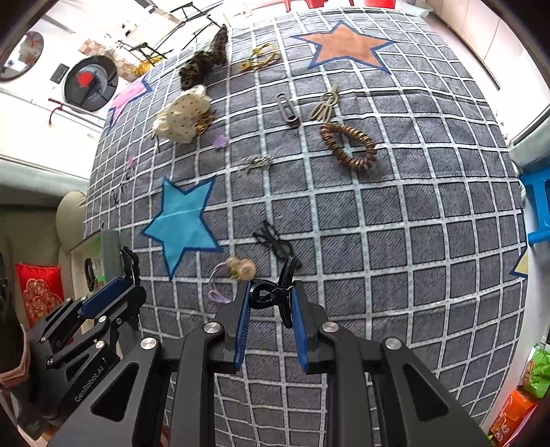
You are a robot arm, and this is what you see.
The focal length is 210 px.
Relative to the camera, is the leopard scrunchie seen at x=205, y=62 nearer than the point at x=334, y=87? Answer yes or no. no
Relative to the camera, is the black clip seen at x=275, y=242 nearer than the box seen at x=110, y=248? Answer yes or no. yes
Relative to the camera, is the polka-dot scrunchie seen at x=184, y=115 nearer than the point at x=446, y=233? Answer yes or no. no
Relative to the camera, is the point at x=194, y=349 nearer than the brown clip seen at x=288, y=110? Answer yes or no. yes
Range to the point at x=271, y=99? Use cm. 21.9 centimetres
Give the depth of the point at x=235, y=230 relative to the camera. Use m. 0.217 metres
